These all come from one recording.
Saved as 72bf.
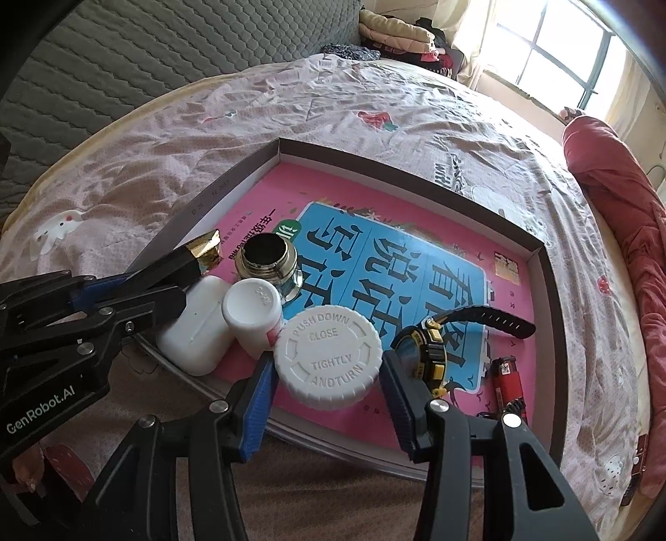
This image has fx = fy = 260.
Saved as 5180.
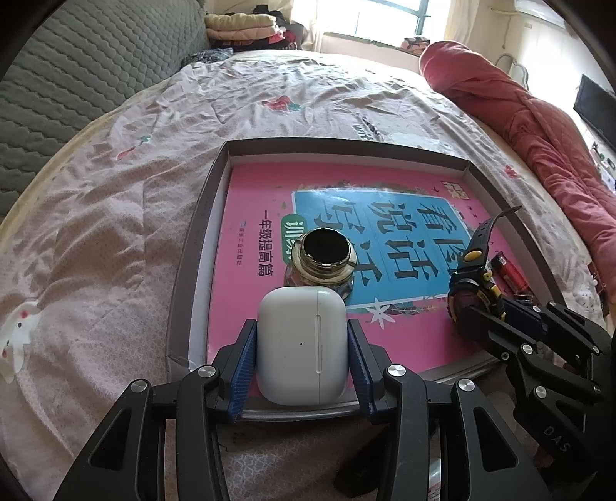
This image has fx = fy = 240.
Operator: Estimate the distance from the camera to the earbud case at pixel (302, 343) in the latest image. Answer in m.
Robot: 0.100
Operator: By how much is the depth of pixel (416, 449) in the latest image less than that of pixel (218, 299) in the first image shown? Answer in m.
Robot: 0.089
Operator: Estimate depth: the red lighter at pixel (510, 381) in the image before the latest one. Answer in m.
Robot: 0.131
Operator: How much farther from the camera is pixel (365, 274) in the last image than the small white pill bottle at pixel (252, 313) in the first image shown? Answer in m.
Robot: 0.052
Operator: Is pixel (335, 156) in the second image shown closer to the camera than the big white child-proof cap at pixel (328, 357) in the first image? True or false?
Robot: false
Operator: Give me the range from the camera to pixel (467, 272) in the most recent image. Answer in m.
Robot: 0.119
